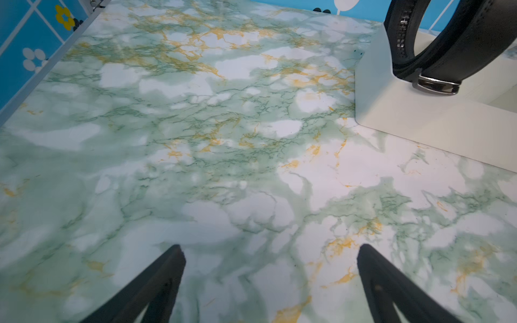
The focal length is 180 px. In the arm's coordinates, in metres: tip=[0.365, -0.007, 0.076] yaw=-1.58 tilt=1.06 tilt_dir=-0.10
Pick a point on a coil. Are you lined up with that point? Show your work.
Coil: pixel (447, 50)
Where the gripper would land if lowered straight down: (255, 262)
Gap right in the image ≈ 0.146 m
Gap up in the image ≈ 0.137 m
Image right, in the arm's axes = (cos(yaw), sin(yaw)) = (cos(-1.58), sin(-1.58)) = (-0.009, -1.000)
Image up, in the arm's axes = (-sin(yaw), cos(yaw)) = (1.000, -0.009)
Move = gap right × image right + gap up × image up = 0.146 × (-0.009, -1.000) + 0.137 × (1.000, -0.009) = (0.136, -0.147) m
Target = tip + move = (0.365, -0.007) + (0.136, -0.147) = (0.501, -0.154) m
Distance to move = √(0.136² + (-0.147)²) = 0.200 m
Lined up (within 0.02 m)? 0.200 ≥ 0.02, so no
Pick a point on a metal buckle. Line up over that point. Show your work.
Metal buckle: pixel (435, 84)
Where the gripper would land if lowered straight down: (255, 262)
Gap right in the image ≈ 0.159 m
Gap up in the image ≈ 0.133 m
Image right, in the arm's axes = (cos(yaw), sin(yaw)) = (cos(-1.58), sin(-1.58)) = (-0.009, -1.000)
Image up, in the arm's axes = (-sin(yaw), cos(yaw)) = (1.000, -0.009)
Move = gap right × image right + gap up × image up = 0.159 × (-0.009, -1.000) + 0.133 × (1.000, -0.009) = (0.132, -0.160) m
Target = tip + move = (0.365, -0.007) + (0.132, -0.160) = (0.497, -0.167) m
Distance to move = √(0.132² + (-0.160)²) = 0.207 m
Lined up to begin with (within 0.02 m)? 0.207 ≥ 0.02, so no
